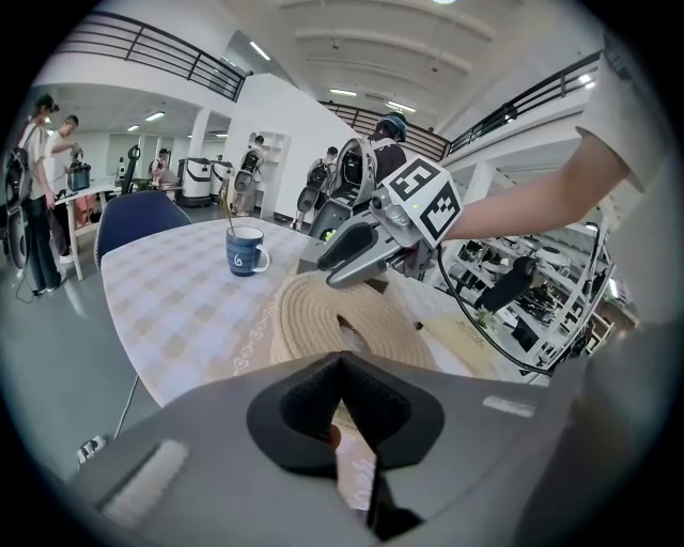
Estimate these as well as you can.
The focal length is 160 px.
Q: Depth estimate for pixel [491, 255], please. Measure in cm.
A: Around 205.2 centimetres.
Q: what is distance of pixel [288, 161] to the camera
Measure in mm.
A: The camera is 3046 millimetres from pixel [288, 161].
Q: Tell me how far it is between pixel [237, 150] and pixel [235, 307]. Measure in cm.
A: Best guess: 465.2 centimetres.
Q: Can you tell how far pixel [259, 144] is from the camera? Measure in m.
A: Roughly 2.722 metres.
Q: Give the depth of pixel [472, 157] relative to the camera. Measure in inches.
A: The depth is 81.5 inches.
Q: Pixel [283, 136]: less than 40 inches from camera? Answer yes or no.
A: No
